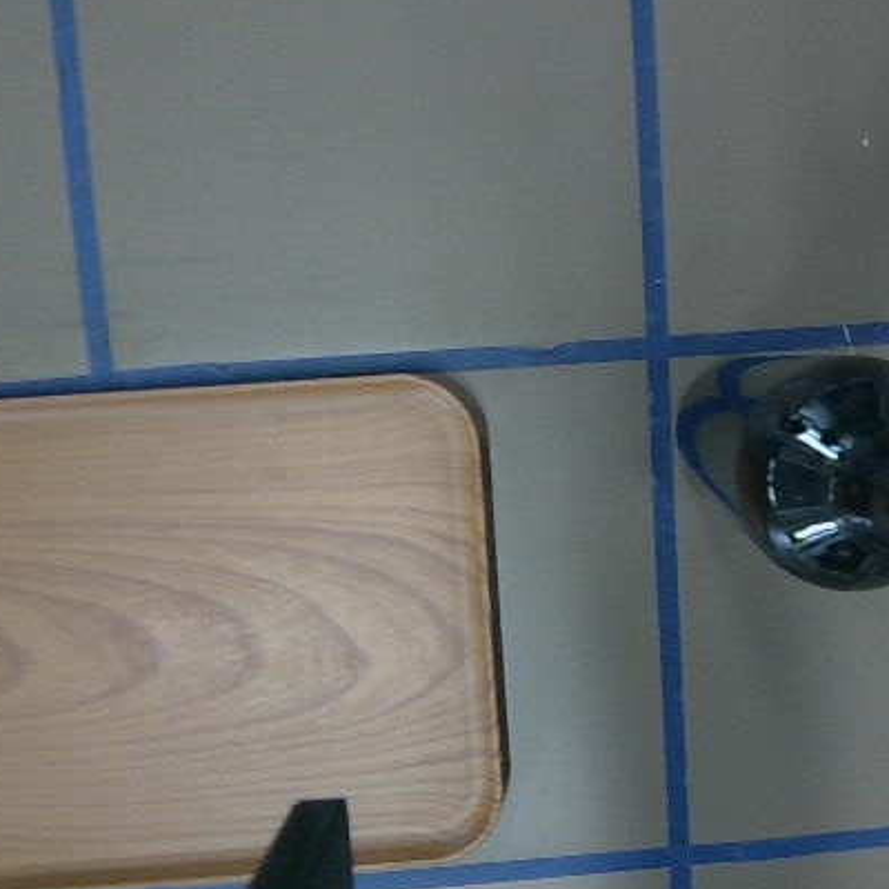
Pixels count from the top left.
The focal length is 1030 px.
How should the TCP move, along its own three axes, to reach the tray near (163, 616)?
197 mm to the left, 47 mm down, 295 mm forward
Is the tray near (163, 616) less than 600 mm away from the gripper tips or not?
yep
